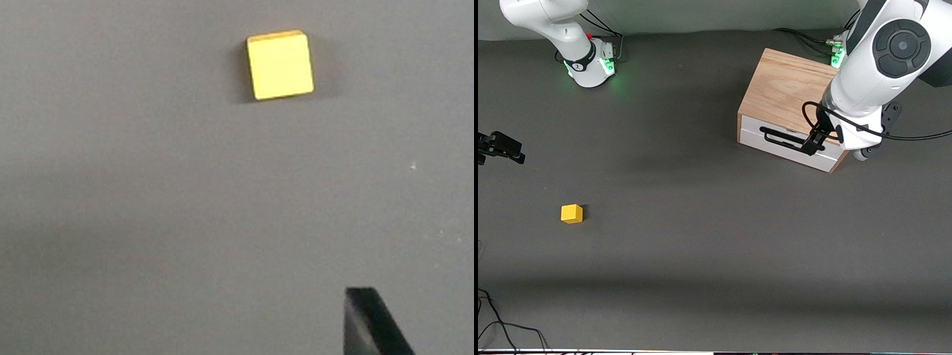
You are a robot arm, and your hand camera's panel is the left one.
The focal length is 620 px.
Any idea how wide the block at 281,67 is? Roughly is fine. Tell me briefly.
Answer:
Maybe 55 millimeters.
